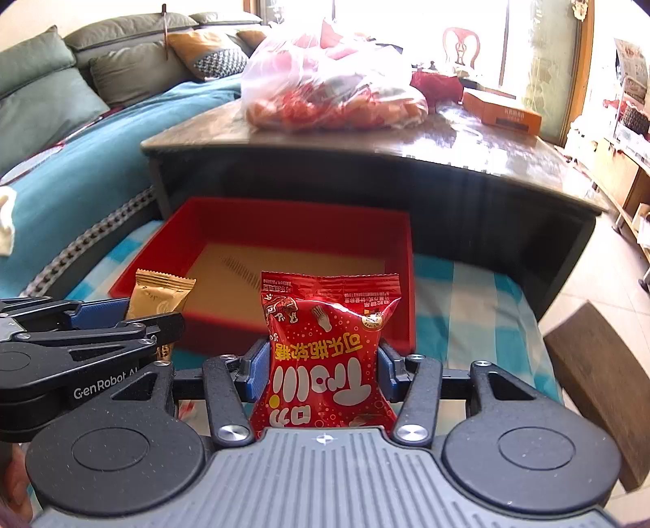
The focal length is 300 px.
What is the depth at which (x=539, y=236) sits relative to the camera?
0.998ft

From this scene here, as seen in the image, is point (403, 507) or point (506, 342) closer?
point (403, 507)

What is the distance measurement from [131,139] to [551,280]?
2.323 ft

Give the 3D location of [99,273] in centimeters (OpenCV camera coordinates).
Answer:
(-33.0, 0.0, 35.6)

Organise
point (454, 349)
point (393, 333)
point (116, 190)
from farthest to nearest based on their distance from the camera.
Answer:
point (116, 190) → point (454, 349) → point (393, 333)

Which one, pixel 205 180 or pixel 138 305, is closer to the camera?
pixel 138 305

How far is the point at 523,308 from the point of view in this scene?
327 millimetres

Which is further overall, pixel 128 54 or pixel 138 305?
pixel 128 54

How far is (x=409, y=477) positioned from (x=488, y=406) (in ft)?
0.101

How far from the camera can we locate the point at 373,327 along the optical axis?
0.409 feet

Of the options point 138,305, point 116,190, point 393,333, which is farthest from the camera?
point 116,190

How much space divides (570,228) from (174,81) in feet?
4.695

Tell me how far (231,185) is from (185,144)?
87 mm

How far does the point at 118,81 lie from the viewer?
2.645 ft

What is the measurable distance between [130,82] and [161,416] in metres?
1.334

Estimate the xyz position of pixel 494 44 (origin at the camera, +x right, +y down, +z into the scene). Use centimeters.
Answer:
(180.6, -242.7, 214.7)

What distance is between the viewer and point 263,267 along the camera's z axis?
37.2 cm

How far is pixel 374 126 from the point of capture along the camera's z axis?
0.339 meters

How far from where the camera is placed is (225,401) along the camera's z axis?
6.8cm

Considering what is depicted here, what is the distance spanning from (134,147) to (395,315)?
1.595 ft

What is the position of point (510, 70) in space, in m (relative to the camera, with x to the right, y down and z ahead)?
(1.507, -1.651, 1.702)

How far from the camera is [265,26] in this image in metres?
1.817

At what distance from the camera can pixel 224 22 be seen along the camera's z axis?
133.4cm
